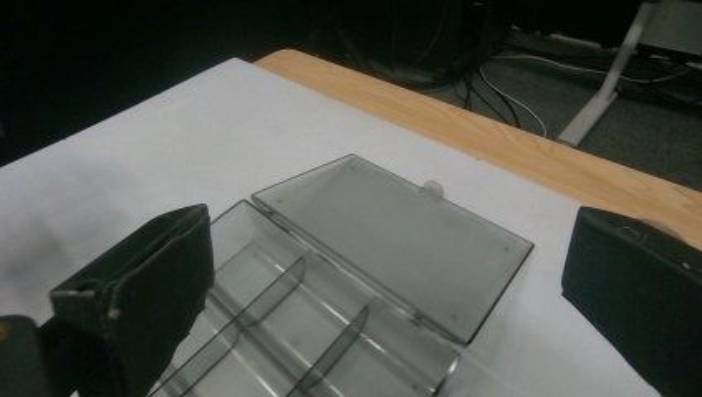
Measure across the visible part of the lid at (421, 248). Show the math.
True size: about 19.9 cm
Endpoints: (301, 175), (499, 296)
Apparent size = sqrt((499 - 301)^2 + (296 - 175)^2) = 232 px
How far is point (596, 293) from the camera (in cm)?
7.9
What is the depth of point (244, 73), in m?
0.51
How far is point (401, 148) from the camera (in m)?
0.36
